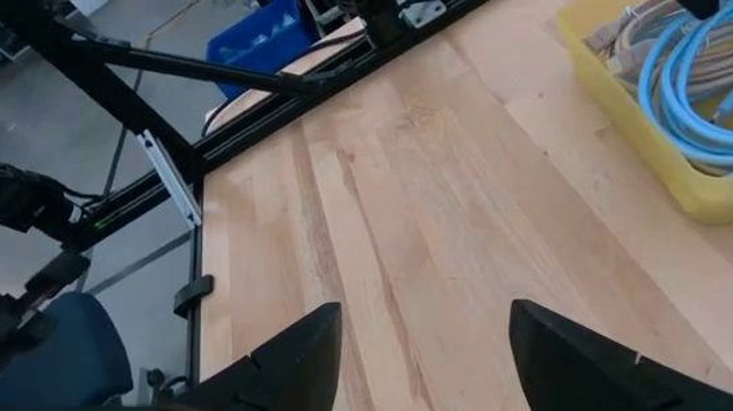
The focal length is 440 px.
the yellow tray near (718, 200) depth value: 29.8 cm
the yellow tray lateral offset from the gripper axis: right 22.3 cm
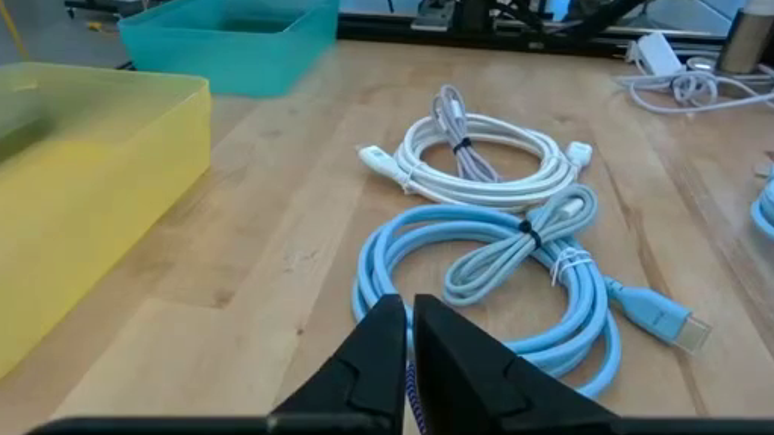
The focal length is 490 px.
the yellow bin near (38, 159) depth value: 38.7 cm
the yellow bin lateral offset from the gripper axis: left 26.7 cm
